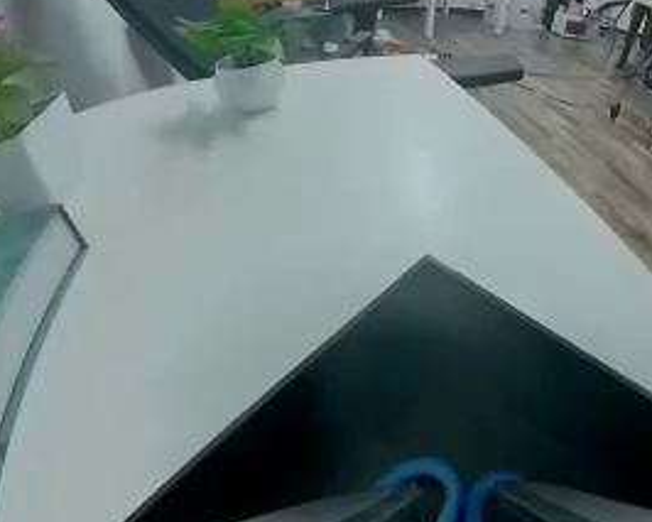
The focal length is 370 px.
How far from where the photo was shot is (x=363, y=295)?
7.11 inches

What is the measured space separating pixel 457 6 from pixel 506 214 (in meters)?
4.290

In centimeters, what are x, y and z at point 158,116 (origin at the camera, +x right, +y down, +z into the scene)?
(-16.7, -13.9, 36.6)

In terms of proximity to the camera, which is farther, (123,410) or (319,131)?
(319,131)

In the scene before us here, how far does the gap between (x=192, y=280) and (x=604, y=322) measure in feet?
0.704

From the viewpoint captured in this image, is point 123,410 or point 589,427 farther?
point 123,410

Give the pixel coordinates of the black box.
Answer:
[459, 361]

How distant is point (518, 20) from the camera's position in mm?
3227

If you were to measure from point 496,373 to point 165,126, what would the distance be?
0.349 meters

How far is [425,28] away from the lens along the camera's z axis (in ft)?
10.261

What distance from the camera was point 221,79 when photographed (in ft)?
1.021

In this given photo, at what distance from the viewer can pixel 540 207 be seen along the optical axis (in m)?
0.210

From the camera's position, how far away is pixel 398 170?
0.823 feet

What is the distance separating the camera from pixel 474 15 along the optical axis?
3539 mm

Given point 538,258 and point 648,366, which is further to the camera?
point 538,258

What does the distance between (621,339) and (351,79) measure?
350mm

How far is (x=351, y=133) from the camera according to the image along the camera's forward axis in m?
0.293

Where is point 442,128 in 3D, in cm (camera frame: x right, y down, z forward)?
(9.0, -11.1, 28.9)
